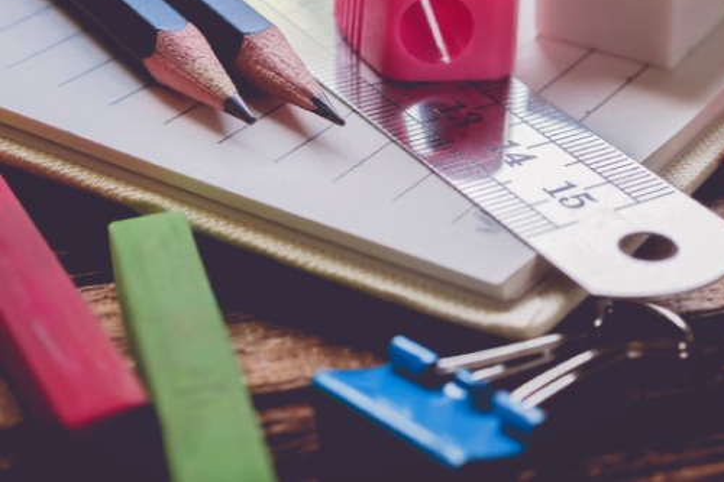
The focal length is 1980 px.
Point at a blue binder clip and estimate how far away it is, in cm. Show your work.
Location: (475, 392)
Edges: (322, 439), (689, 329)
Size in the image = √((689 − 322)² + (439 − 329)²) = 383 px
Physical size ≈ 4.4 cm
Distance = focal length × physical size ÷ size in the image = 1980 × 4.4 ÷ 383 = 22.7 cm
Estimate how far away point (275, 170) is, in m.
0.26
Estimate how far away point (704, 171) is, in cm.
26.7
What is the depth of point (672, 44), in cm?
28.2
